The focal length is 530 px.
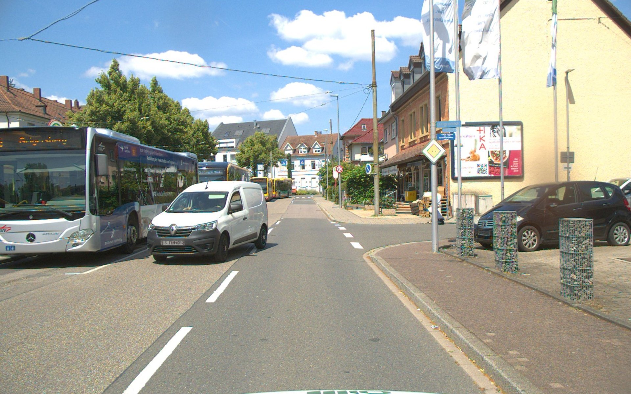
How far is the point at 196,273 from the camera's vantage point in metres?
10.2

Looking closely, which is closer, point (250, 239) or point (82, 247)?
point (82, 247)

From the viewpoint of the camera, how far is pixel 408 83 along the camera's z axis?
3953cm

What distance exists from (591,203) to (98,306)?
36.0 feet

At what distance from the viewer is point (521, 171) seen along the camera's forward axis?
27739 millimetres

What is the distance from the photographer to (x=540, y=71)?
27.8m

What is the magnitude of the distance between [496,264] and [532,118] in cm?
1999

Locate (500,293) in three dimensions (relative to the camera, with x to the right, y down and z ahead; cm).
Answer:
(258, 136, 764)

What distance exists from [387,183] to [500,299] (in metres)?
34.6

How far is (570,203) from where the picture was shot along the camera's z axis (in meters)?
12.6

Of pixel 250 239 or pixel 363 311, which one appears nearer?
pixel 363 311

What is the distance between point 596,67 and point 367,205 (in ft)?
55.4

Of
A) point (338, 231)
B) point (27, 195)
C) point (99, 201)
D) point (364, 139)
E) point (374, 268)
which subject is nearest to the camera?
point (374, 268)

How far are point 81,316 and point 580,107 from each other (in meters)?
27.8

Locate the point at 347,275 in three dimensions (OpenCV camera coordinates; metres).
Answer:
(0.51, 1.47, 9.96)

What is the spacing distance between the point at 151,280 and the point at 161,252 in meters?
2.69

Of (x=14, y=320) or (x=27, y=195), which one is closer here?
(x=14, y=320)

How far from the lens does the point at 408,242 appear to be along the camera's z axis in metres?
16.9

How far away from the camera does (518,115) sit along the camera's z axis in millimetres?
27787

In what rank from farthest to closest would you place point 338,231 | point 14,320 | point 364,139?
point 364,139
point 338,231
point 14,320

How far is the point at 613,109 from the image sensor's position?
28090mm

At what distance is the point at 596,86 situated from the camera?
28.1 meters

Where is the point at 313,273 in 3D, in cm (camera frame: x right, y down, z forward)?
(-15, 147, 1032)
